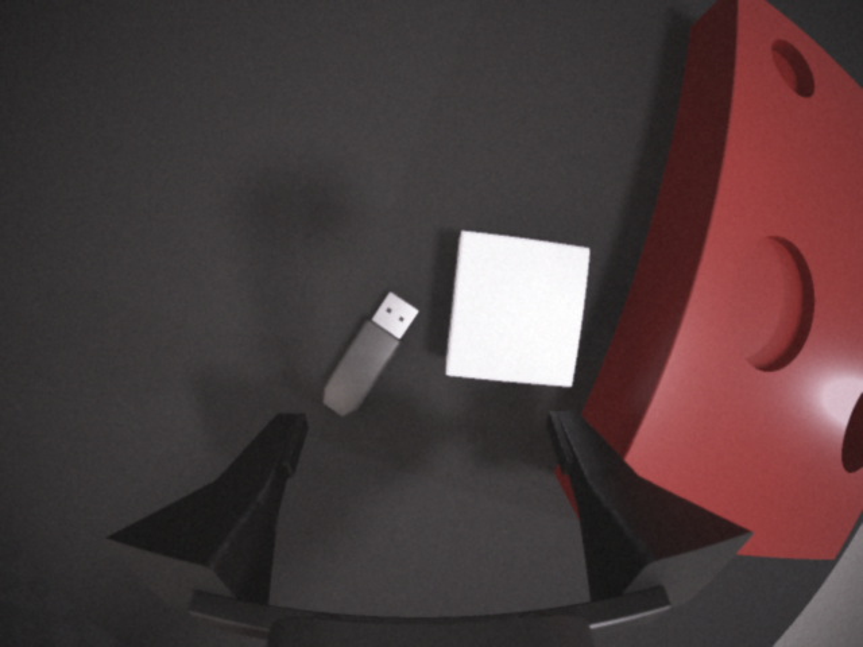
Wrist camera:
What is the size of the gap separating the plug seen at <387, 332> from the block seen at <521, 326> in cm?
Approximately 1 centimetre.

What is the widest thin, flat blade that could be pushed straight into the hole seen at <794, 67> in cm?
Approximately 3 centimetres.

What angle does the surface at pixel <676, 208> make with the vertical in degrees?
Approximately 0°.

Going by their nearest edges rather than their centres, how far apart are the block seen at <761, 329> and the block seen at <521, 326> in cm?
Approximately 2 centimetres.

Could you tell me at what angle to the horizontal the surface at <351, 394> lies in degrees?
Approximately 0°.

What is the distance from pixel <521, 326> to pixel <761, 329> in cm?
Approximately 9 centimetres.

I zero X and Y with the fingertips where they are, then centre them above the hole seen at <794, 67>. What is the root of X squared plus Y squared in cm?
Approximately 19 centimetres.

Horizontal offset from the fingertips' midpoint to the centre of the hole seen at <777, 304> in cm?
Approximately 12 centimetres.

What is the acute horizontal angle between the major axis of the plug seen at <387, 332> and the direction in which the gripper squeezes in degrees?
Approximately 55°.

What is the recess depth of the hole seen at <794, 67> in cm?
Approximately 1 centimetre.

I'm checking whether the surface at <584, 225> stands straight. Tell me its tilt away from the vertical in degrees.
Approximately 90°.

